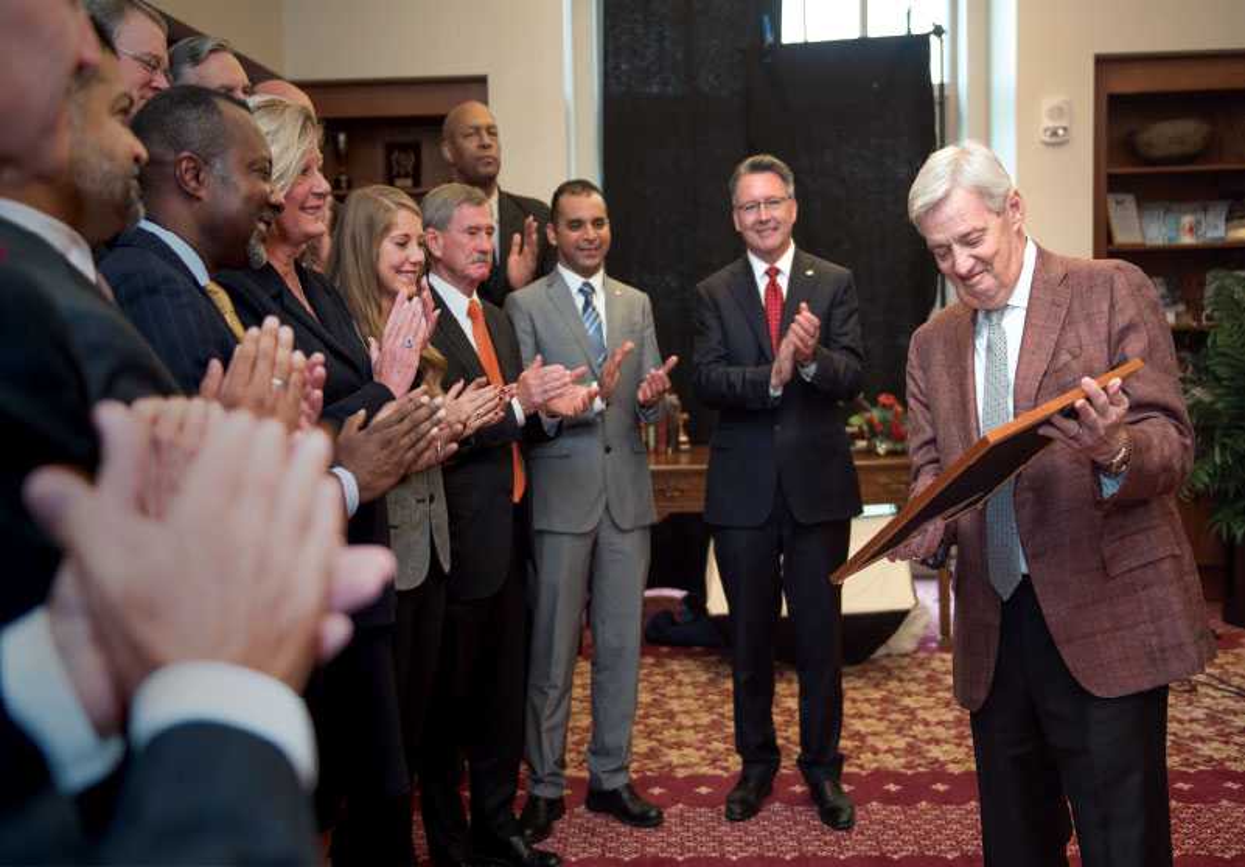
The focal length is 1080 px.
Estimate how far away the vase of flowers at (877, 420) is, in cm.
520.7
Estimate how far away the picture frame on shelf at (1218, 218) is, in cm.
600.8
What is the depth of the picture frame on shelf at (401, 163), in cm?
622.3
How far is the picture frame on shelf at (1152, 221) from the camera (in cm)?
610.7
